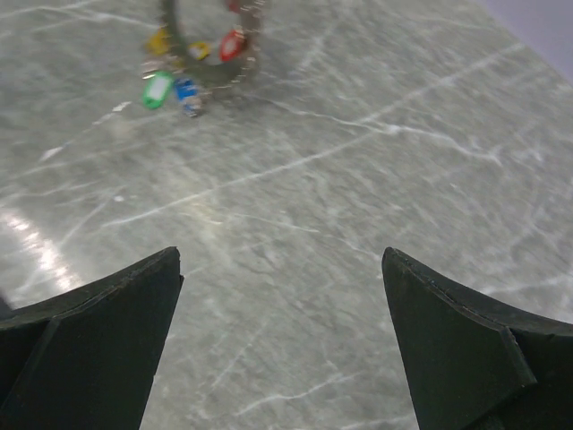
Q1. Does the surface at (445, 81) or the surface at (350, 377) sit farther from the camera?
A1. the surface at (445, 81)

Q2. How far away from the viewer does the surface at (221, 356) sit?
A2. around 34.0 cm

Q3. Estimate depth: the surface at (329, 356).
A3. around 35.5 cm

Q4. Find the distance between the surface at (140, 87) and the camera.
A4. around 40.5 cm

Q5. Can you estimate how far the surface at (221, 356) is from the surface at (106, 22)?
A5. around 41.0 cm

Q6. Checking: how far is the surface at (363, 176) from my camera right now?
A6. around 41.8 cm

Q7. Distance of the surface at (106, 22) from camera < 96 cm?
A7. yes

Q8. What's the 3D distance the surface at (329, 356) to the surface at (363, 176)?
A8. around 20.5 cm

